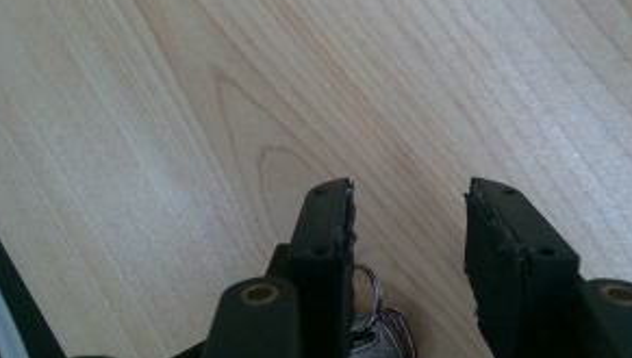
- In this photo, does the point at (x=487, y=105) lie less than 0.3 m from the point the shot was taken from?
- yes
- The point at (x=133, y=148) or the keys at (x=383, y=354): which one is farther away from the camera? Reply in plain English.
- In this photo, of the point at (x=133, y=148) and the keys at (x=383, y=354), the more distant one is the point at (x=133, y=148).
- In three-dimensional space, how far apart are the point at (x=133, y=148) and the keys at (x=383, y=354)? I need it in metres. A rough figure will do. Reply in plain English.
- The Euclidean distance from the point at (x=133, y=148) to the keys at (x=383, y=354) measures 0.11 m.
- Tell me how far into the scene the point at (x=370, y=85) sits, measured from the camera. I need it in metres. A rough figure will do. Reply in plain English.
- The camera's distance to the point at (x=370, y=85) comes out to 0.15 m.
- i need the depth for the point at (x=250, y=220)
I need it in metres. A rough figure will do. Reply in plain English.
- Along the camera's viewing axis, the point at (x=250, y=220) is 0.15 m out.
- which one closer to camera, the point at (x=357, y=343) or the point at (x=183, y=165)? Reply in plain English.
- Of the point at (x=357, y=343) and the point at (x=183, y=165), the camera is closer to the point at (x=357, y=343).
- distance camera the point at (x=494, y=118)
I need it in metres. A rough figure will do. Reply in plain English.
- Relative to the camera, the point at (x=494, y=118) sits at a depth of 0.13 m.
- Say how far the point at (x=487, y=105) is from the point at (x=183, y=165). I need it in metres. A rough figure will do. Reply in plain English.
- In the real scene, the point at (x=487, y=105) and the point at (x=183, y=165) are separated by 0.10 m, point to point.
